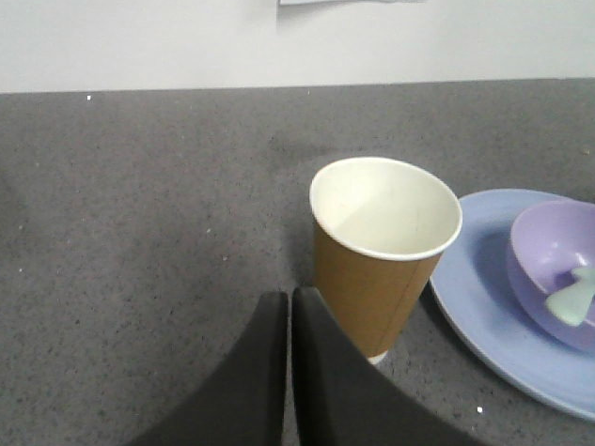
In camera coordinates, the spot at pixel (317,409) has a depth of seven centimetres.
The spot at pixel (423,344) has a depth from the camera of thirty-six centimetres.
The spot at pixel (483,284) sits thirty-nine centimetres from the camera.
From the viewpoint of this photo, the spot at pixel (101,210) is forty-four centimetres away.
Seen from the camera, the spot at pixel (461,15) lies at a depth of sixty-two centimetres.
